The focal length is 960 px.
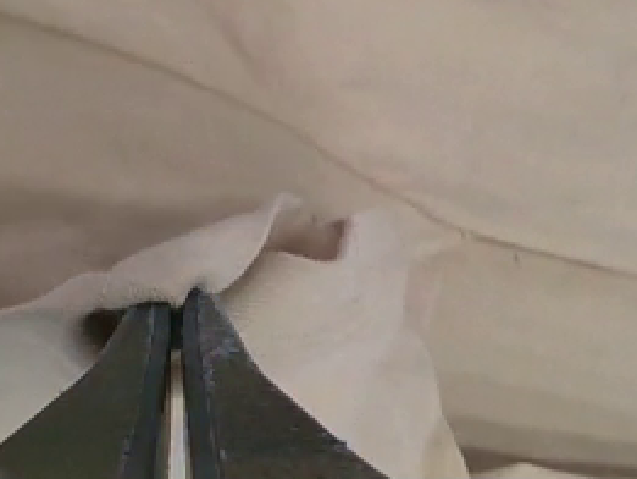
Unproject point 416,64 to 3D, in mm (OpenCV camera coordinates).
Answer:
(35, -65, 361)

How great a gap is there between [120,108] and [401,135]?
10.3cm

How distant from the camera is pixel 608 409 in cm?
37.4

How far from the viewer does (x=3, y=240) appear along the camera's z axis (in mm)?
303

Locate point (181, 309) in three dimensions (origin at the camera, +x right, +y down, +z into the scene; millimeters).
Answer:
(-21, 10, 142)

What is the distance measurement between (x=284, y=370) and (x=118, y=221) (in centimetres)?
8.7

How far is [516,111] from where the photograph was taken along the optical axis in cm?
37.4

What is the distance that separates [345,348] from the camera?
0.956 ft

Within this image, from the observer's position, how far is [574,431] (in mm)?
368

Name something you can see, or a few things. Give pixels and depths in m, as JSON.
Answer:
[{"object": "tan cloth", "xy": [133, 67], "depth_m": 0.324}]

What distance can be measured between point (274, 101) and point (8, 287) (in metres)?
0.113

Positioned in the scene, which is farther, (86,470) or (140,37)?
(140,37)

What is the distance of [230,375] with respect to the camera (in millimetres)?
107

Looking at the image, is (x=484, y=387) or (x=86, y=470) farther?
(x=484, y=387)

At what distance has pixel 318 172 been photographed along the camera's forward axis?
0.343 m

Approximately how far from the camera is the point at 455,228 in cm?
36.0

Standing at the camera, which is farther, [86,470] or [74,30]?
[74,30]

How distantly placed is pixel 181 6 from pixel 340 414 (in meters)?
0.150
